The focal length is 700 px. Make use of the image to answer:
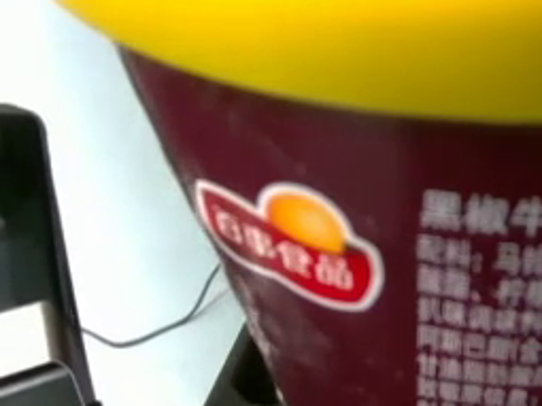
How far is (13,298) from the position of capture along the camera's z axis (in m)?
0.520

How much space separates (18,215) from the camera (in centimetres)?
56.3

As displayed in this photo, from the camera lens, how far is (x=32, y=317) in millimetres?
508

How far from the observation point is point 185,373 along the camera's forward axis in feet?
4.303

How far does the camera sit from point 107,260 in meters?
1.490

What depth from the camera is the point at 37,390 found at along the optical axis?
0.482 m

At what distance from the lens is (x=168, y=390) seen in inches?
51.30
